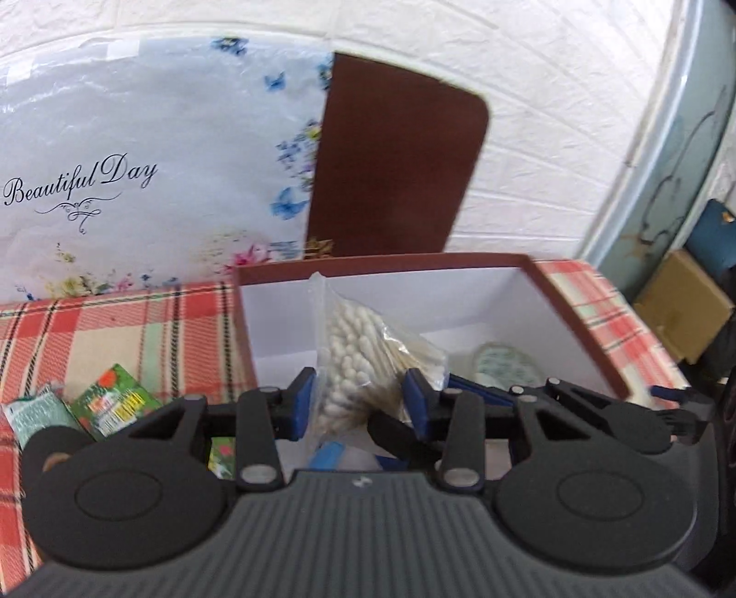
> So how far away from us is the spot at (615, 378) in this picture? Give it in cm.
23.0
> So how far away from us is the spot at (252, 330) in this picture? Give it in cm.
25.0
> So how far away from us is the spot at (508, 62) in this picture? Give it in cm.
32.1
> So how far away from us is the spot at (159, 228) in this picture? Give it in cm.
28.8
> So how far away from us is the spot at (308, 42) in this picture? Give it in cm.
24.1
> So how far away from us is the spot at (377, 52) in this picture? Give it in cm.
27.4
